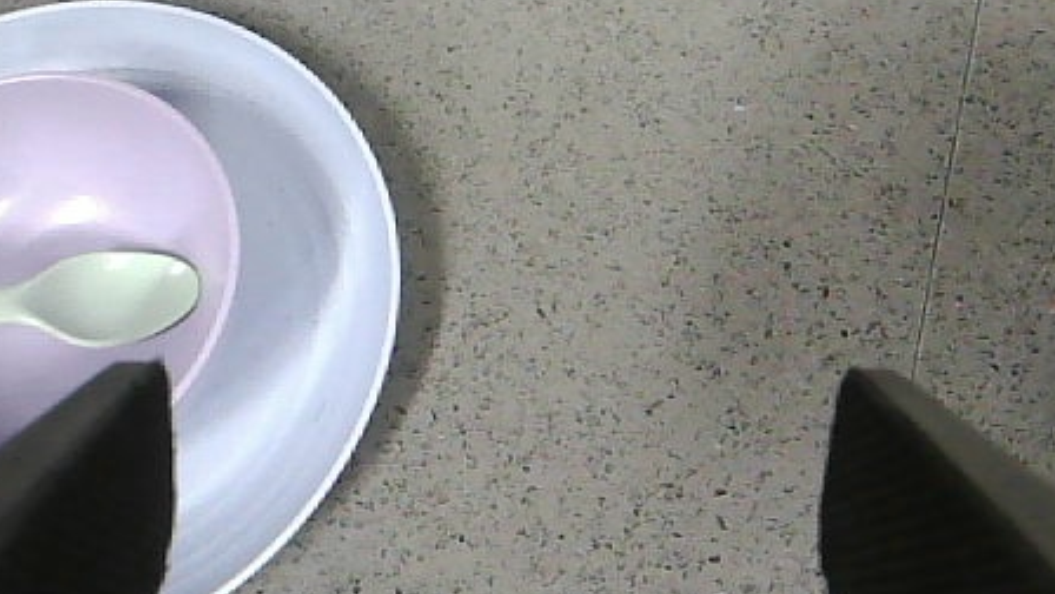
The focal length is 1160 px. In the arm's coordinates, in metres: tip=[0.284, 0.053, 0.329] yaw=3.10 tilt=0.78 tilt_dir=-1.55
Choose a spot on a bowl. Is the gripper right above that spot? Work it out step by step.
Bowl: pixel (22, 173)
Where the gripper would land: (541, 592)
Offset right in the picture ≈ -0.185 m
Offset up in the picture ≈ 0.137 m
Picture right, in the arm's axes = (cos(yaw), sin(yaw)) = (cos(3.10), sin(3.10)) = (-0.999, 0.042)
Picture up, in the arm's axes = (-sin(yaw), cos(yaw)) = (-0.042, -0.999)
Move = offset right · picture right + offset up · picture up = -0.185 · (-0.999, 0.042) + 0.137 · (-0.042, -0.999) = (0.179, -0.145) m
Target = tip + move = (0.284, 0.053) + (0.179, -0.145) = (0.463, -0.092) m
Length of the move = √(0.179² + (-0.145)²) = 0.230 m
Lined up (within 0.02 m)? 0.230 ≥ 0.02, so no
